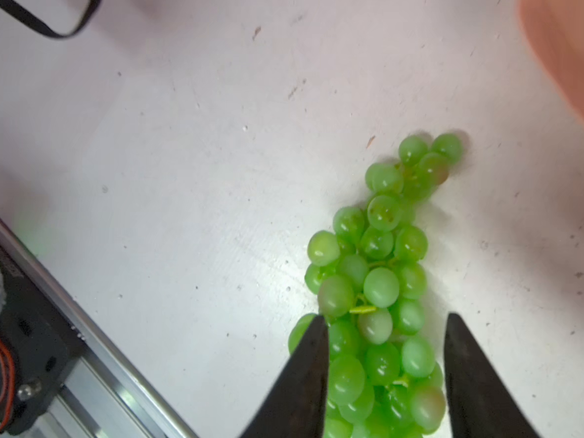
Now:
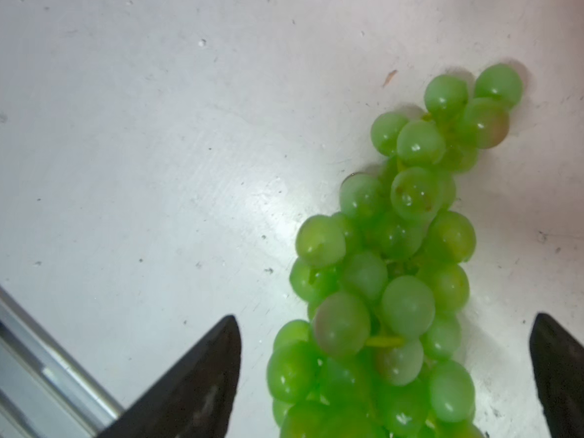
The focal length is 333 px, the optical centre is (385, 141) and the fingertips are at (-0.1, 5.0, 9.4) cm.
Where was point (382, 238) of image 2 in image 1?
[366, 246]
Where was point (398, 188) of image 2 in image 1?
[371, 209]
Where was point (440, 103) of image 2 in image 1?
[408, 156]
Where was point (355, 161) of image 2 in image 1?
[349, 201]
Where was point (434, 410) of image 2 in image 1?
[404, 367]
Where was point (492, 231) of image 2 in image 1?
[448, 243]
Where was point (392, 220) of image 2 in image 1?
[371, 232]
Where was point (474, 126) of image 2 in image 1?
[426, 171]
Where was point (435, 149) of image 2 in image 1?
[395, 182]
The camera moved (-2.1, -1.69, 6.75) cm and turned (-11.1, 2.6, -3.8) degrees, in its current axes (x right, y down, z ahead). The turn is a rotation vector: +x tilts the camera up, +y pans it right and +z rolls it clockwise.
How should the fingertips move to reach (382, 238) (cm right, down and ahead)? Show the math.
In image 1: (366, 246)
Lens distortion: small
Without the rotation = (366, 246) rotated by (11.1, -2.6, 3.8) degrees = (347, 177)
Parallax in y = 177 - 238 = -61 px
Pixels from centre = 177 - 141 = 36 px
Depth = (focal length · move down - pixels from centre · move ahead) / parallax = (333 · (-1.69) - 36 · 6.75) / (-61) = (-562.77 - 243) / (-61) = -805.77 / (-61) = 13.2 cm
Right of the camera ≈ -0.1 cm
Down from the camera ≈ 3.6 cm
Offset = (right, down, depth) - fingertips = (-0.1, 3.6, 13.2) - (-0.1, 5.0, 9.4) = (0.0, -1.4, 3.8) cm
Would closing now pinch that exact spot? no
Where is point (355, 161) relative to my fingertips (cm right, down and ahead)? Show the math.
In image 1: (349, 201)
Lens distortion: small, but non-square pixels can throw off triangulation
Depth by eye ≈ 15.6 cm
Right of the camera = (x - centre x) · depth / focal length = (355 - 385) · 15.6 / 333 = -1.4 cm
Down from the camera = (y - centre y) · depth / focal length = (161 - 141) · 15.6 / 333 = 0.9 cm
Offset = (right, down, depth) - fingertips = (-1.4, 0.9, 15.6) - (-0.1, 5.0, 9.4) = (-1.3, -4.1, 6.2) cm
Would closing now pinch that exact spot? no
